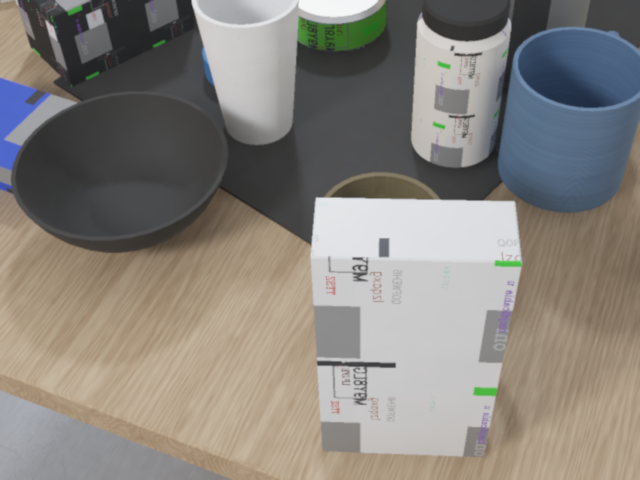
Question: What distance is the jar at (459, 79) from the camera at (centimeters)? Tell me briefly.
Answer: Maybe 60.8 cm.

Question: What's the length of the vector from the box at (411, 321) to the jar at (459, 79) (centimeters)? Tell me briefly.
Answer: It comes to 23.0 cm.

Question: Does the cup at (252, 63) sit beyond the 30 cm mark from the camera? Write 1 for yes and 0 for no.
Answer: 1

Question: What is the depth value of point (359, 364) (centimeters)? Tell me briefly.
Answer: 46.2 cm.

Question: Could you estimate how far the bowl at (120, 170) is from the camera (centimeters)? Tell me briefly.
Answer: It's roughly 67.7 cm from the lens.

